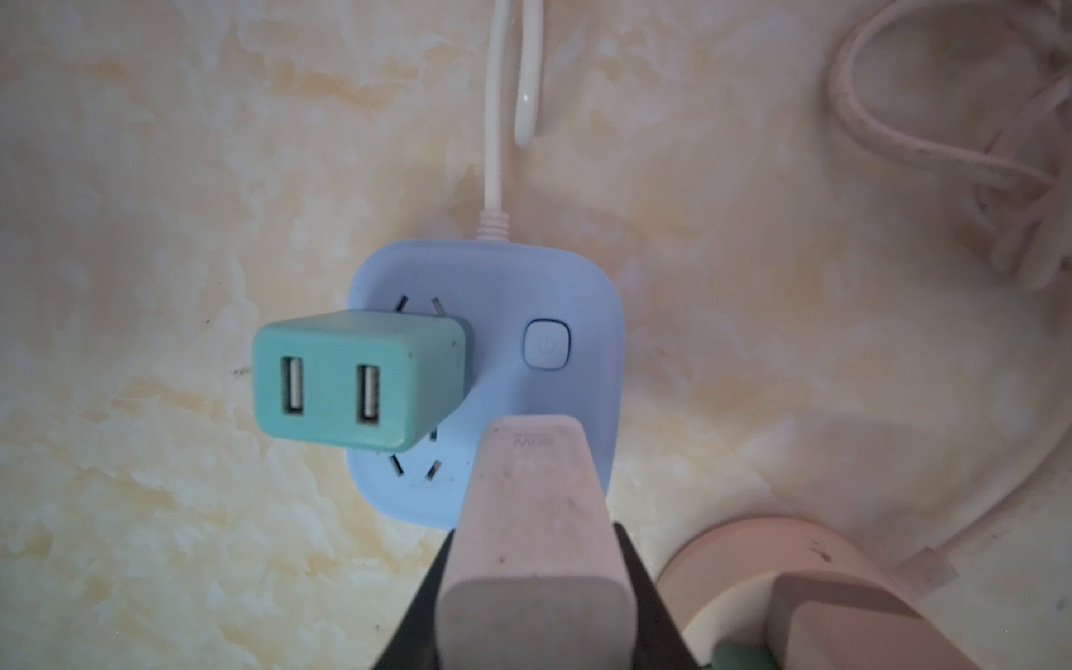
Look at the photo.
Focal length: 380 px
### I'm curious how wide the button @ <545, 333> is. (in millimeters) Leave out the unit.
15

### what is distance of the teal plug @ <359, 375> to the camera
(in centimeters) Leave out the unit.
8.4

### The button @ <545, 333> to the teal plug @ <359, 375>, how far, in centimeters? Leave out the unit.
5.8

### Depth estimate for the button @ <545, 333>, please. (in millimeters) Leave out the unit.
122

